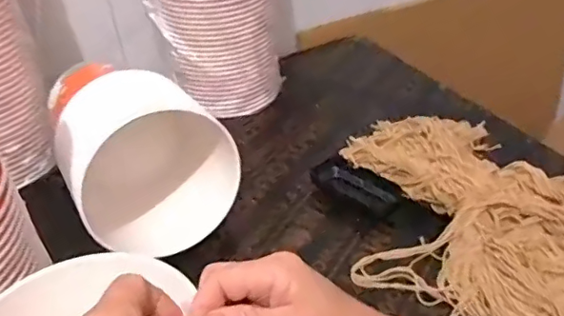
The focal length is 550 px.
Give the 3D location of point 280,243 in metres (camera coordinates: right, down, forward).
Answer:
(-0.002, 0.094, 0.603)

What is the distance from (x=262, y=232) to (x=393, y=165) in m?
0.170

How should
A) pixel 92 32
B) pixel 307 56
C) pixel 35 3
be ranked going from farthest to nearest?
pixel 307 56 → pixel 92 32 → pixel 35 3

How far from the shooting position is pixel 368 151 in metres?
0.667

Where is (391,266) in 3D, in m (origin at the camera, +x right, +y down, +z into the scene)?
(0.111, 0.110, 0.557)

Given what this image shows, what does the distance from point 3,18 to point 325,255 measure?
0.450 m

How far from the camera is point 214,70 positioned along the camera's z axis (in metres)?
0.768

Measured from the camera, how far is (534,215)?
1.806 ft

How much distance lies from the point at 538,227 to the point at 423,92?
0.341 meters

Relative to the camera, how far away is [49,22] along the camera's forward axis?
76.5 cm

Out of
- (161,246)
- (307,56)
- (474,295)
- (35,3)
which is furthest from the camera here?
(307,56)

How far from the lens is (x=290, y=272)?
327 mm

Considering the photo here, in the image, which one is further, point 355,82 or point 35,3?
point 355,82

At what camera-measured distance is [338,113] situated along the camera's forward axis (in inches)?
32.71

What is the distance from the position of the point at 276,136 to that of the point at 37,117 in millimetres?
319

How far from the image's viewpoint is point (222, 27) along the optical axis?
2.409 ft

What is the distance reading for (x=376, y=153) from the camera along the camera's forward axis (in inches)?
25.81

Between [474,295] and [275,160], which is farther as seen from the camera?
[275,160]

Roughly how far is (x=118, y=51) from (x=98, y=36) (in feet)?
0.119

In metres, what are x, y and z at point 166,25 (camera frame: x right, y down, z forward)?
(-0.158, -0.182, 0.748)

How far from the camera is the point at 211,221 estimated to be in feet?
1.913

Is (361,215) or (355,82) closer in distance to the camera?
(361,215)

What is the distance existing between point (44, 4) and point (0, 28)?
0.452ft
